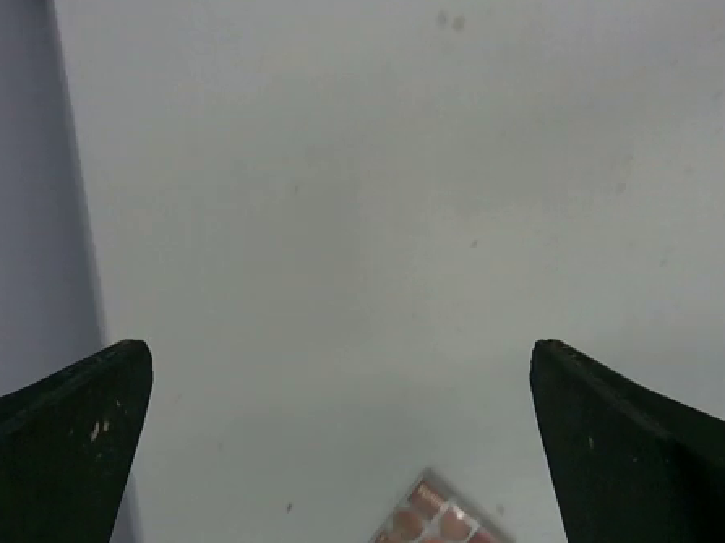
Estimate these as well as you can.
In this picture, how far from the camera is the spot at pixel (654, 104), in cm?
33.3 centimetres
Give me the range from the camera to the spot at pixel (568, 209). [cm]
34.8 centimetres
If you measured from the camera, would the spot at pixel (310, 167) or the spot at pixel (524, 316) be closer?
the spot at pixel (524, 316)
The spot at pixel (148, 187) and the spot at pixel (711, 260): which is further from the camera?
the spot at pixel (148, 187)
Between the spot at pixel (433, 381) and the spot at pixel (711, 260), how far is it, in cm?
16.2 centimetres
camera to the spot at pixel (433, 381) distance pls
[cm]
37.4 centimetres
